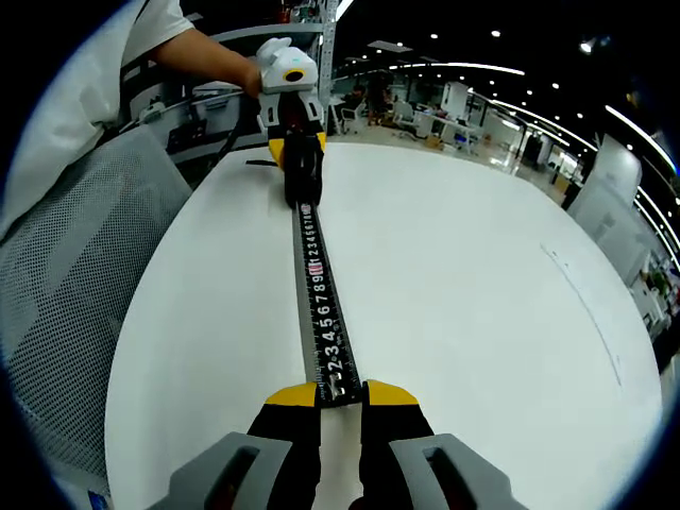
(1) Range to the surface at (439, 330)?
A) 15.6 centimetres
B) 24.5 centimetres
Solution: A
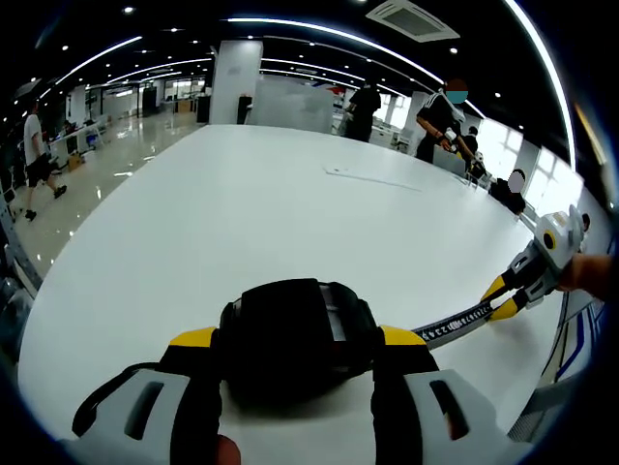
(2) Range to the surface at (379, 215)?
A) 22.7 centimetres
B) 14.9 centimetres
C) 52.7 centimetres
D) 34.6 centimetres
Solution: D
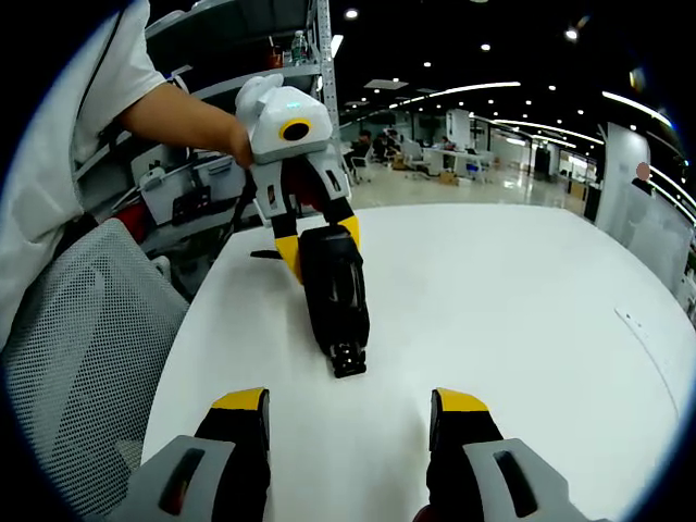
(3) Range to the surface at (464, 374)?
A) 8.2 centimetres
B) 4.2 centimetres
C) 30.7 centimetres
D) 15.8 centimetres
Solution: D
